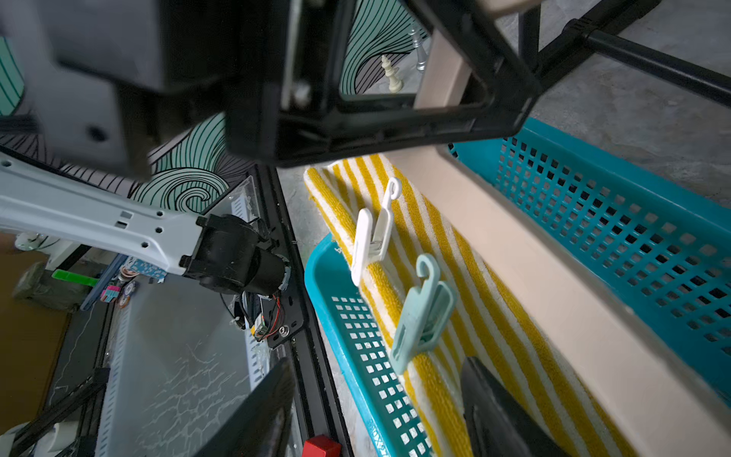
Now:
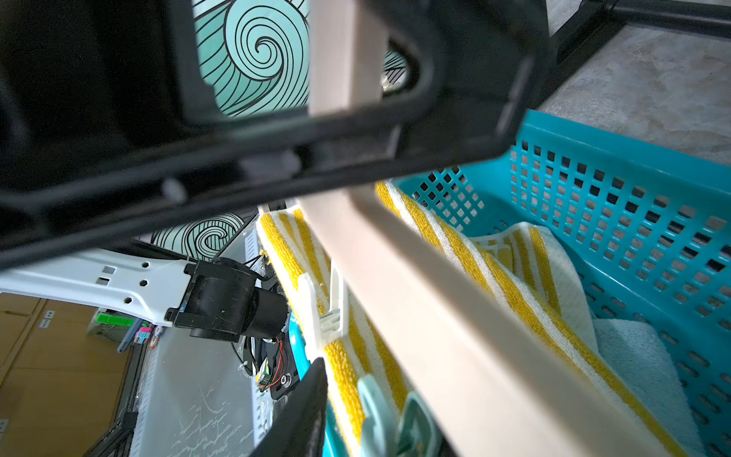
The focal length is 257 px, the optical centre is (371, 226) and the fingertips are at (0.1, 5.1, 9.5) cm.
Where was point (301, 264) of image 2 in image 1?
[346, 209]
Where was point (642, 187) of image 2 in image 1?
[594, 181]
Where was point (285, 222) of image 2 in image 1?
[327, 176]
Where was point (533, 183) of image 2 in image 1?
[516, 172]
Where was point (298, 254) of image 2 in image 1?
[342, 202]
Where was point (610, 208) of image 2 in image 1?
[569, 195]
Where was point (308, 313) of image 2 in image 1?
[362, 238]
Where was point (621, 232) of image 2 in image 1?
[574, 215]
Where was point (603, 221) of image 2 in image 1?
[563, 206]
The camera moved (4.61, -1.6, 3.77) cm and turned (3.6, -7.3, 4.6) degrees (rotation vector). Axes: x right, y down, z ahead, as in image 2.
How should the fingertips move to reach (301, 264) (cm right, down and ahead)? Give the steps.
Same point in image 1: (346, 209)
Lens distortion: small
Without the rotation = (346, 209) rotated by (-3.6, 7.3, -4.6) degrees = (378, 226)
Shift in x = 378 − 301 = 77 px
Pixels from centre = 378 − 371 = 7 px
Depth = (focal length × move right − pixels from centre × move ahead) / shift = (257 × 4.61 − 7 × 3.77) / 77 = (1184.77 − 26.39) / 77 = 1158.38 / 77 = 15.0 cm
Right of the camera = (x − centre x) × depth / focal length = (301 − 371) × 15.0 / 257 = -4.1 cm
Down from the camera = (y − centre y) × depth / focal length = (264 − 226) × 15.0 / 257 = 2.2 cm
Offset = (right, down, depth) − fingertips = (-4.1, 2.2, 15.0) − (0.1, 5.1, 9.5) = (-4.2, -2.9, 5.5) cm
Between the fingers? no
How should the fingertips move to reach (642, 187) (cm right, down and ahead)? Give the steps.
Same point in image 1: (594, 181)
Lens distortion: small
Without the rotation = (594, 181) rotated by (-3.6, 7.3, -4.6) degrees = (651, 172)
Shift in y = 172 − 187 = -15 px
Pixels from centre = 172 − 226 = -54 px
Depth = (focal length × move down − pixels from centre × move ahead) / shift = (257 × (-1.6) − (-54) × 3.77) / (-15) = (-411.2 − (-203.58)) / (-15) = -207.62 / (-15) = 13.8 cm
Right of the camera ≈ 14.6 cm
Down from the camera ≈ -1.9 cm
Offset = (right, down, depth) − fingertips = (14.6, -1.9, 13.8) − (0.1, 5.1, 9.5) = (14.5, -7.0, 4.3) cm
Between the fingers? no
